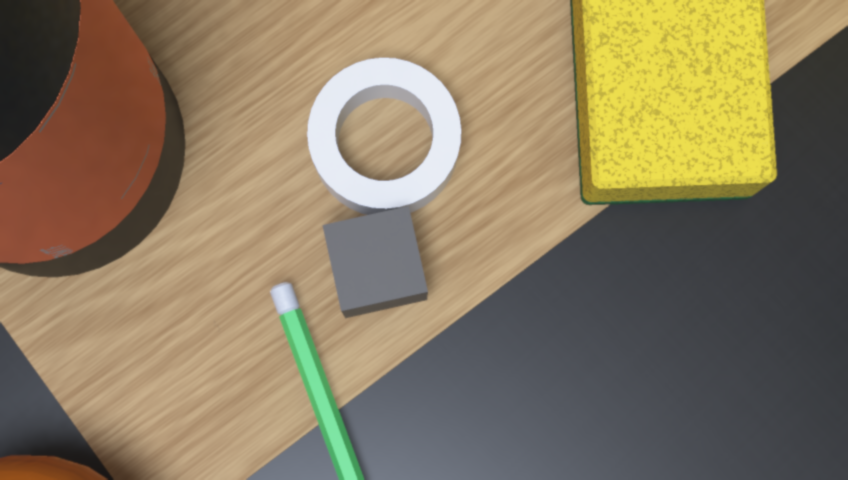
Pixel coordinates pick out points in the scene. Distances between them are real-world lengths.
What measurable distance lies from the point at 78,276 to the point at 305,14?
0.117 meters

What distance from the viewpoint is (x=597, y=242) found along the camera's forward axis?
0.490 m

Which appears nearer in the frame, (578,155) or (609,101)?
(609,101)

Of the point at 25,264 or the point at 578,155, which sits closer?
the point at 25,264

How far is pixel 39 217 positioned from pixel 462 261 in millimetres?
151

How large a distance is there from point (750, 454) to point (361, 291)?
0.140 meters

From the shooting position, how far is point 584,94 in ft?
1.533

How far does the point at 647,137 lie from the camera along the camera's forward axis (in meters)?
0.456

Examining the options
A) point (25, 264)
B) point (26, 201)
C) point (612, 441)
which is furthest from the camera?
point (612, 441)

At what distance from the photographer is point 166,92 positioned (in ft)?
1.523

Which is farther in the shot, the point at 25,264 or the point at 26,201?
the point at 25,264

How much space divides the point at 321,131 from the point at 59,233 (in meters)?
0.097

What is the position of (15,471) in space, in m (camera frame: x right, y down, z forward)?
(-0.119, 0.067, 0.423)

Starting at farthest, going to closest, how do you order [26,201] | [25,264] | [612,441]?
1. [612,441]
2. [25,264]
3. [26,201]

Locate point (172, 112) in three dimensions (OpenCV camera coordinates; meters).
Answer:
(-0.081, -0.041, 0.469)

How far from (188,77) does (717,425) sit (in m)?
0.212

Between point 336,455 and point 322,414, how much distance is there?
0.014 metres

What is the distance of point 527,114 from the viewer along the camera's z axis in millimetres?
493

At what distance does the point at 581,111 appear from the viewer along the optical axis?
0.477 metres

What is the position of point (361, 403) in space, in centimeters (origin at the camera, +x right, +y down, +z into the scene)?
(-2.1, 5.4, 48.2)

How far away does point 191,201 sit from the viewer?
48.9 cm

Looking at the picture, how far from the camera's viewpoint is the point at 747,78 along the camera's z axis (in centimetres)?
45.9

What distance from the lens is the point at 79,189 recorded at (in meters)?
0.391
